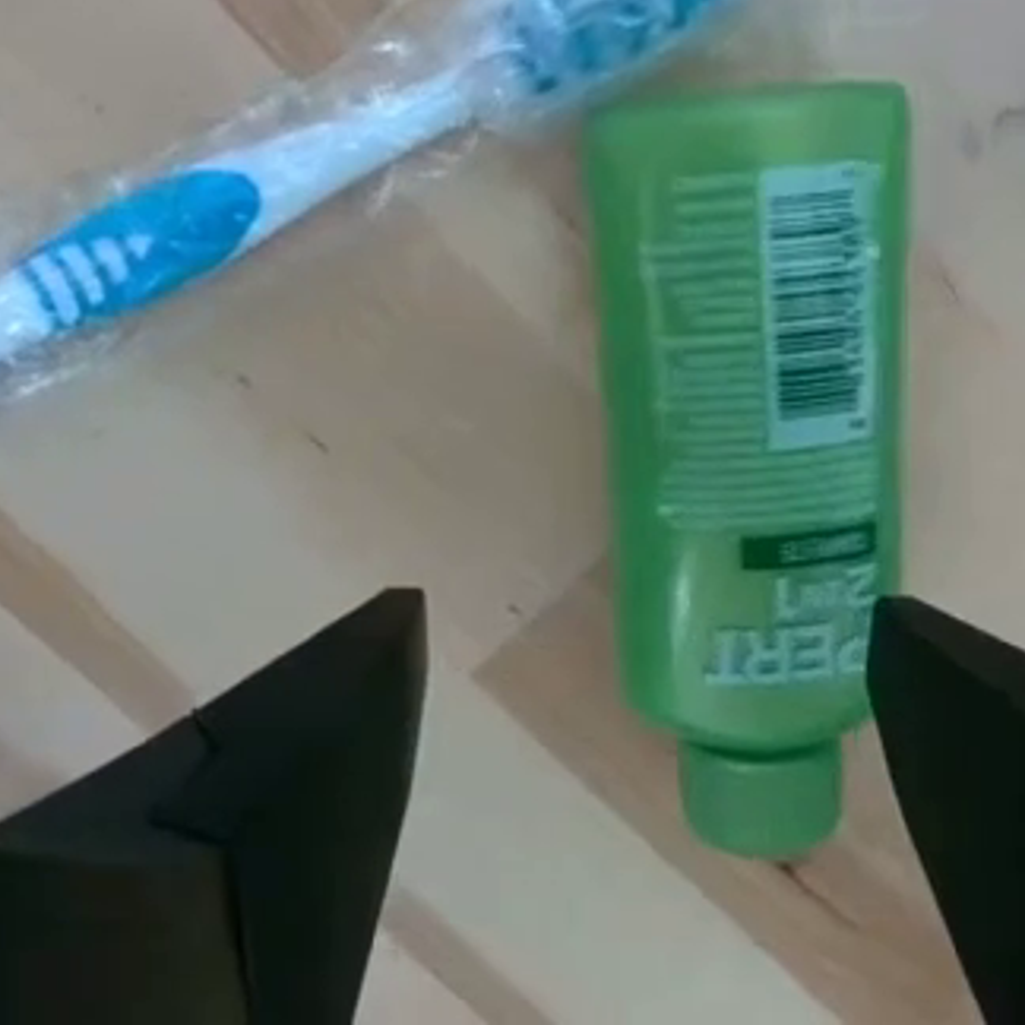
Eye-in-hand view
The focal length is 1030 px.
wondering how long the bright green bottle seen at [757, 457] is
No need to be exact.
4 inches end to end.
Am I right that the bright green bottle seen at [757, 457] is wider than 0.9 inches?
Yep.
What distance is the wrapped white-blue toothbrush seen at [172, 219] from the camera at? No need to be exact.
About 5 inches from the camera.
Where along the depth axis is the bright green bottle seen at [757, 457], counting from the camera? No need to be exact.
I'd estimate 5 inches.
